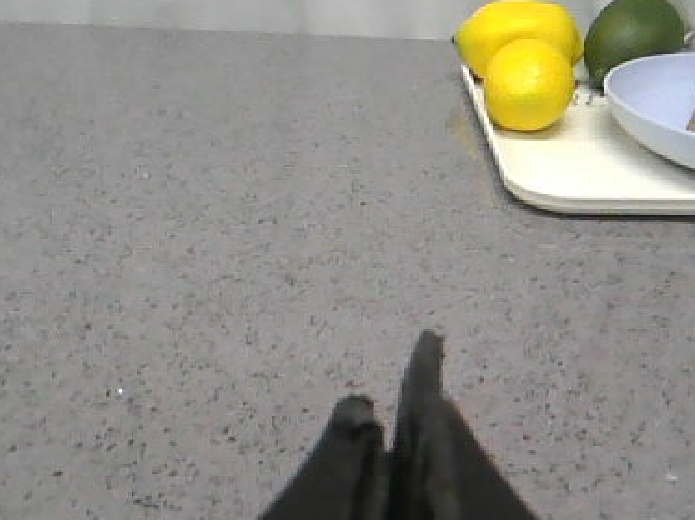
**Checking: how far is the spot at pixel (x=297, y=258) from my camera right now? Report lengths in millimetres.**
approx. 426 millimetres

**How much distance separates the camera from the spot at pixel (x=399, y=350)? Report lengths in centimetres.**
approx. 35.9 centimetres

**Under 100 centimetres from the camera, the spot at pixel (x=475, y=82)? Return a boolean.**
true

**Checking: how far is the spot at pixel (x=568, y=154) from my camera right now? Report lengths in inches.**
approx. 21.2 inches

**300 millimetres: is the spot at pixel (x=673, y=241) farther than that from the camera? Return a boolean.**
true

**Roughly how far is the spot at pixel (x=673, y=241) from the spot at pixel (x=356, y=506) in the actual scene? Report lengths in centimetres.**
approx. 39.2 centimetres

